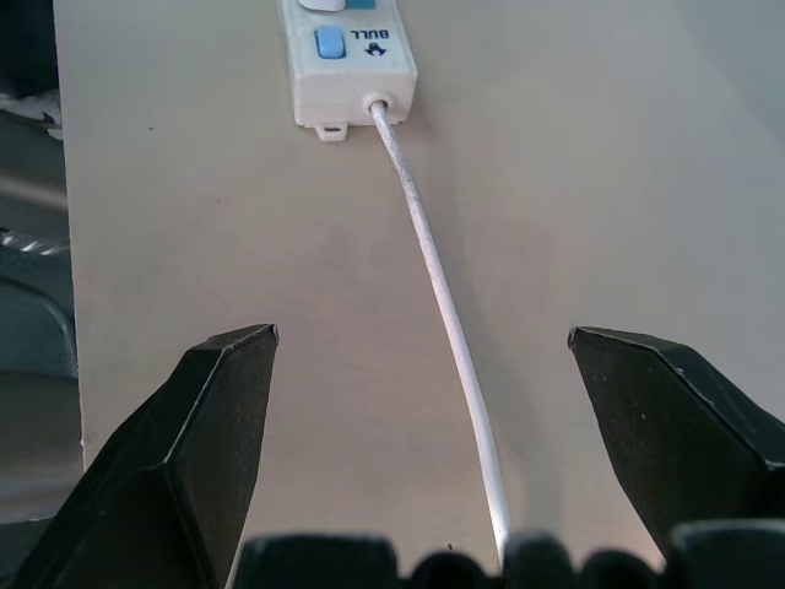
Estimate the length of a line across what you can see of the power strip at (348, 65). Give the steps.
True size ≈ 5.5 cm
Edge pixels: (289, 73), (412, 57)
Apparent size = √((412 - 289)² + (73 - 57)²) = 124 px
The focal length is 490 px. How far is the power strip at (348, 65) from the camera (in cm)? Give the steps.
Depth = focal length · true size / apparent size = 490 · 5.5 / 124 = 21.7 cm
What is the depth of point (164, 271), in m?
0.194
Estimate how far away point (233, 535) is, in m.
0.074
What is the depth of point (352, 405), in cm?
18.3
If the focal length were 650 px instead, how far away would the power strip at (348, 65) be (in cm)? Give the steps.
Depth = focal length · true size / apparent size = 650 · 5.5 / 124 = 28.8 cm
